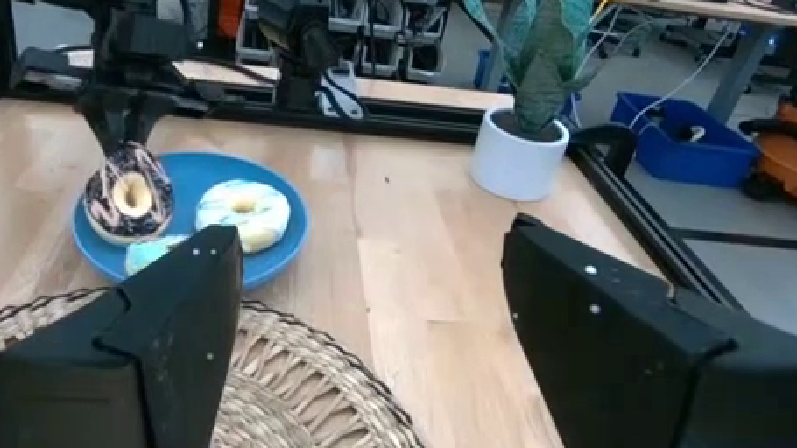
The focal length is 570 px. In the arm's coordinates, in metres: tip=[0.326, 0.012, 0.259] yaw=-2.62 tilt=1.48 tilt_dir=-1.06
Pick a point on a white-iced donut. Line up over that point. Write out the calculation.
White-iced donut: at (247, 205)
Where the gripper would land: below the picture
Offset right in the picture ≈ -0.049 m
Offset up in the picture ≈ 0.324 m
Picture right, in the arm's axes = (cos(yaw), sin(yaw)) = (cos(-2.62), sin(-2.62)) = (-0.867, -0.498)
Picture up, in the arm's axes = (-sin(yaw), cos(yaw)) = (0.498, -0.867)
Move = offset right · picture right + offset up · picture up = -0.049 · (-0.867, -0.498) + 0.324 · (0.498, -0.867) = (0.204, -0.257) m
New position = tip + move = (0.326, 0.012) + (0.204, -0.257) = (0.530, -0.245) m
Distance to move = √(0.204² + (-0.257)²) = 0.328 m
Already lined up (within 0.02 m)? 0.328 ≥ 0.02, so no
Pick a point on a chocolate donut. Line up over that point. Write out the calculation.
Chocolate donut: at (130, 198)
Where the gripper would land: below the picture
Offset right in the picture ≈ -0.140 m
Offset up in the picture ≈ 0.298 m
Picture right, in the arm's axes = (cos(yaw), sin(yaw)) = (cos(-2.62), sin(-2.62)) = (-0.867, -0.498)
Picture up, in the arm's axes = (-sin(yaw), cos(yaw)) = (0.498, -0.867)
Move = offset right · picture right + offset up · picture up = -0.140 · (-0.867, -0.498) + 0.298 · (0.498, -0.867) = (0.270, -0.189) m
New position = tip + move = (0.326, 0.012) + (0.270, -0.189) = (0.596, -0.177) m
Distance to move = √(0.270² + (-0.189)²) = 0.330 m
Already lined up (within 0.02 m)? 0.330 ≥ 0.02, so no
